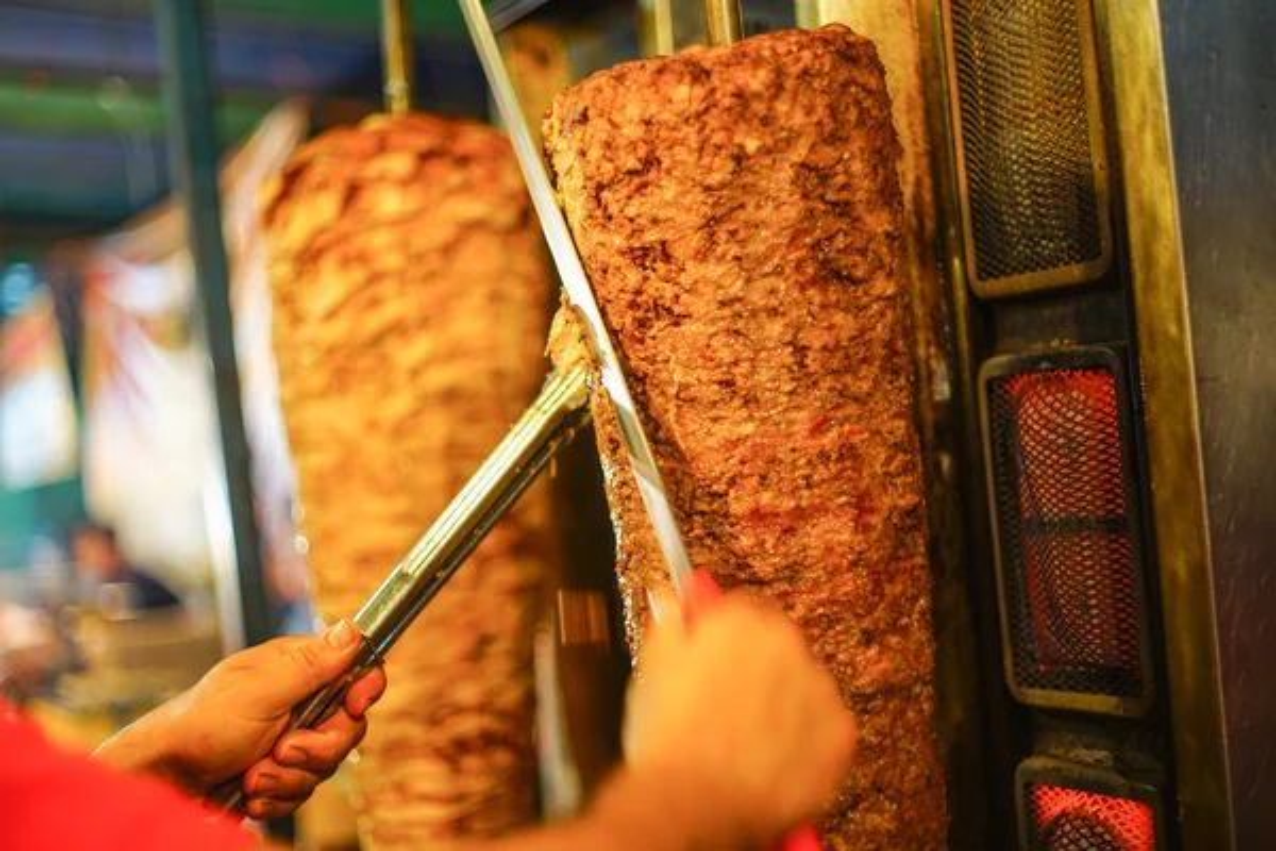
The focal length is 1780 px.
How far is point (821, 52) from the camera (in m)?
0.95
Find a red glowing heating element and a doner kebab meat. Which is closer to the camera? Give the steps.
Red glowing heating element: at (1070, 520), depth ≈ 102.1 cm
Doner kebab meat: at (411, 435), depth ≈ 137.2 cm
Compare the depths: 102.1 < 137.2
Closer to the camera: red glowing heating element
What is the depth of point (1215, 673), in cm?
92.8
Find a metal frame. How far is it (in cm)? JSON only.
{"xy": [1132, 526], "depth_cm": 98.5}
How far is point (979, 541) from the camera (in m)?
1.08
